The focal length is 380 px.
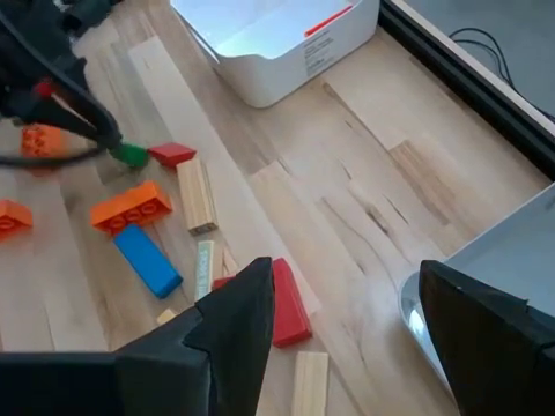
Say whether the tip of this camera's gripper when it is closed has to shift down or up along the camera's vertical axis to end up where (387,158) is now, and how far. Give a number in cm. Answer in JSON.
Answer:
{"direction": "up", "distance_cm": 6.7}

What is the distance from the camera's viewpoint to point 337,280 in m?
0.314

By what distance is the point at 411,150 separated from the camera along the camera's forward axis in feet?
1.154

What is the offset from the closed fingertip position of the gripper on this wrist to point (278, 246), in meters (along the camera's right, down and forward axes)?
(-0.020, 0.016, 0.233)

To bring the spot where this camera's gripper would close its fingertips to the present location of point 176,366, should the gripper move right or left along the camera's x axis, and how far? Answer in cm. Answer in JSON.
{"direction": "left", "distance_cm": 3.5}

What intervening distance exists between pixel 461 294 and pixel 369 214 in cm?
26.0

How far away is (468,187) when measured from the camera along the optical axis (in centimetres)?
32.2

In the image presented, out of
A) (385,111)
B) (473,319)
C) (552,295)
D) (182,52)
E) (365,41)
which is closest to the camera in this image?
(473,319)

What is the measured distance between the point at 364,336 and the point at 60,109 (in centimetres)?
31.7

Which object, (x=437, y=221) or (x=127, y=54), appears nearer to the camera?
(x=437, y=221)

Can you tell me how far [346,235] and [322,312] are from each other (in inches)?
2.79

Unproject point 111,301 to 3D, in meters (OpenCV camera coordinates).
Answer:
(-0.150, 0.085, 0.357)

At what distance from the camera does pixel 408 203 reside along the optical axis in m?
0.329

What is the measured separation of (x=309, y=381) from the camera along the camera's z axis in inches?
10.99

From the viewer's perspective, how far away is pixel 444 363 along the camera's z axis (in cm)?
8.7

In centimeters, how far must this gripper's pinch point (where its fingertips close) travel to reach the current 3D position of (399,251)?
22.2

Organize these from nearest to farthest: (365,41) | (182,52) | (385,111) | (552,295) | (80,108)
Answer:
(552,295) → (80,108) → (385,111) → (365,41) → (182,52)

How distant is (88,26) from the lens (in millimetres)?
349

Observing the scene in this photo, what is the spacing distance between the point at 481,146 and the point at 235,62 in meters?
0.244

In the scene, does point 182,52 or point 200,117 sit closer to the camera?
point 200,117

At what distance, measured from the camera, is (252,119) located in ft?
1.360

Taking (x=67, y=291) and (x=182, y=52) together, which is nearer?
(x=67, y=291)

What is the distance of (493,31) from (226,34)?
1.477 m

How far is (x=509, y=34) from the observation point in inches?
56.68

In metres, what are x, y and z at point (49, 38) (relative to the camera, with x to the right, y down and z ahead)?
(-0.168, -0.125, 0.294)

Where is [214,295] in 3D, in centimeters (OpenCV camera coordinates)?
(-1.3, 1.9, 8.2)

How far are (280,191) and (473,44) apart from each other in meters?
1.504
